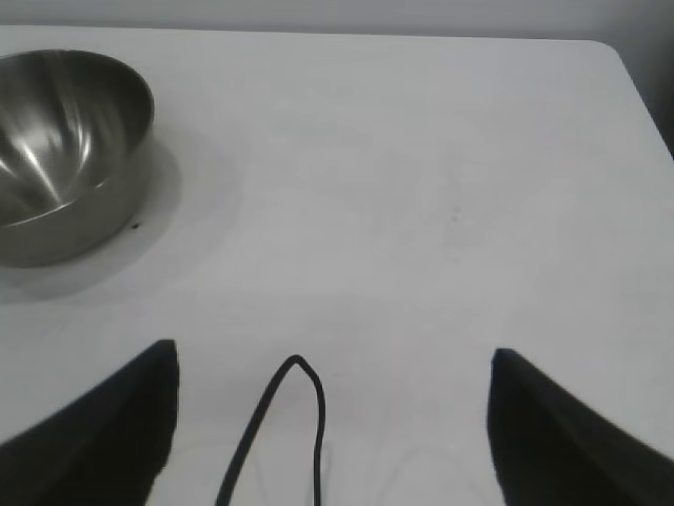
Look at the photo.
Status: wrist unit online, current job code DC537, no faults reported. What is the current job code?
DC537
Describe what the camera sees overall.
The view looks down on a plain white surface with a shiny metal container near the upper left corner. A thin black cord-like loop rises from the bottom edge, between two blurry dark shapes that look like gripper fingers. Beyond the surface there is a grey background.
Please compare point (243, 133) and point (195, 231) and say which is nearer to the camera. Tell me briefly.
Point (195, 231) is in front.
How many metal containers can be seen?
There is one metal container.
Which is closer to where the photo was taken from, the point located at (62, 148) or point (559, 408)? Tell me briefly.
It looks like point (559, 408) is nearer.
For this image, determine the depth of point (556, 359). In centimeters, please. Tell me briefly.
It's 35.2 centimetres away.
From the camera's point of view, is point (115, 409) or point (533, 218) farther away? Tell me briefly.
Farther: point (533, 218)
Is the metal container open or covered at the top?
Open at the top
